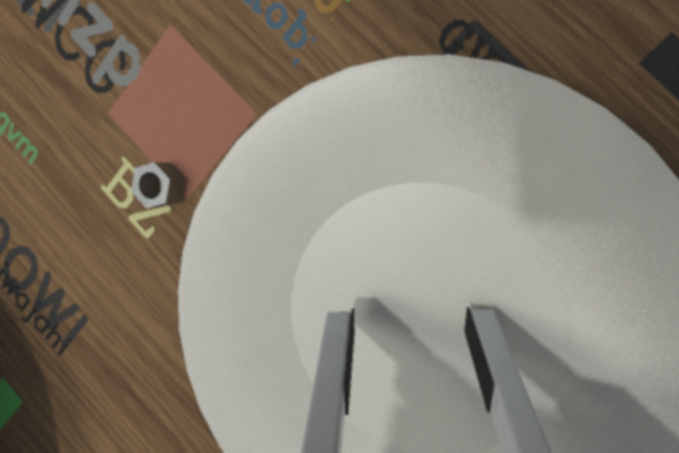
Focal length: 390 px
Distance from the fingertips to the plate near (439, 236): 29mm.
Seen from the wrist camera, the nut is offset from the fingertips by 102mm left.
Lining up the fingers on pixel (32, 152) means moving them 163mm left and 38mm up.
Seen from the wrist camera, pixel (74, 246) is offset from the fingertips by 145mm left.
